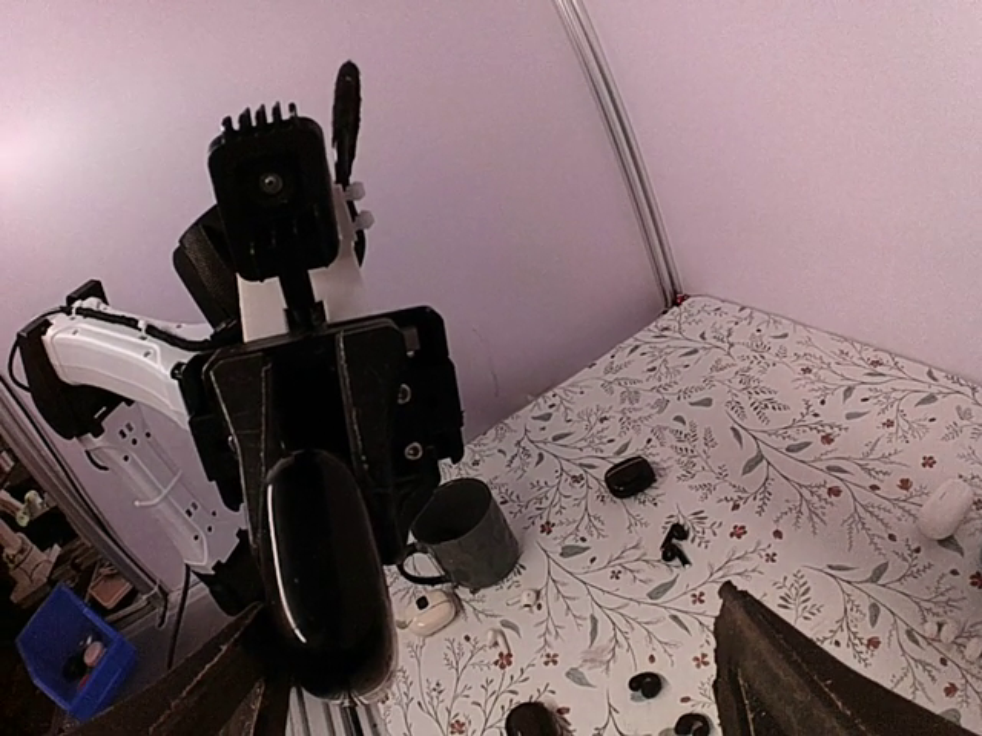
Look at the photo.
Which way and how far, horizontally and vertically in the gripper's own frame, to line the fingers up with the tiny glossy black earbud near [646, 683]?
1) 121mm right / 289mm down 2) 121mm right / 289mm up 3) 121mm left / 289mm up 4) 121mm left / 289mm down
1)

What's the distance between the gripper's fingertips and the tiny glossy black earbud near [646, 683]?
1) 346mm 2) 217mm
1)

